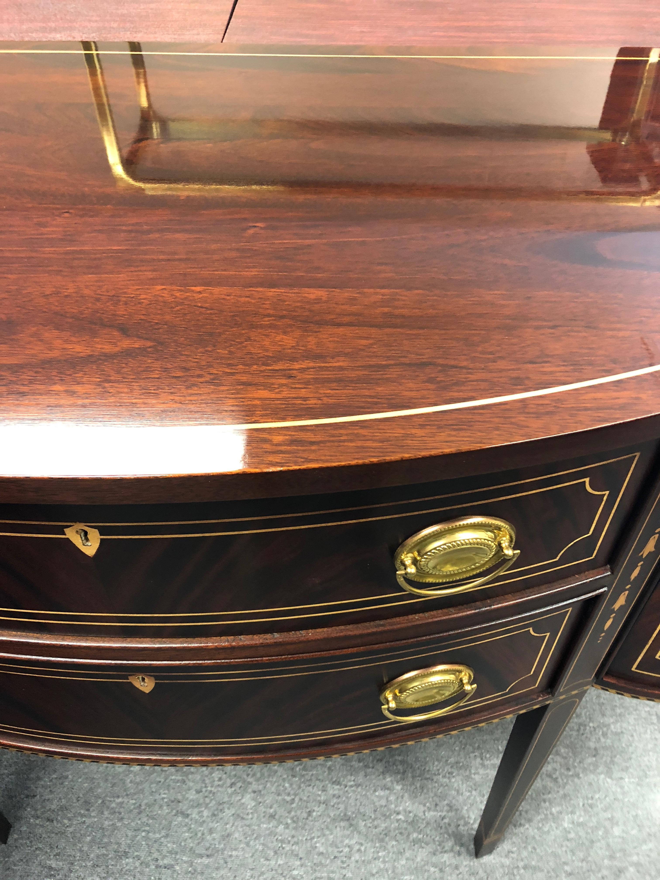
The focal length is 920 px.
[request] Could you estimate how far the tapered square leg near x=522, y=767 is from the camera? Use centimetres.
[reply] Looks like 129.9cm.
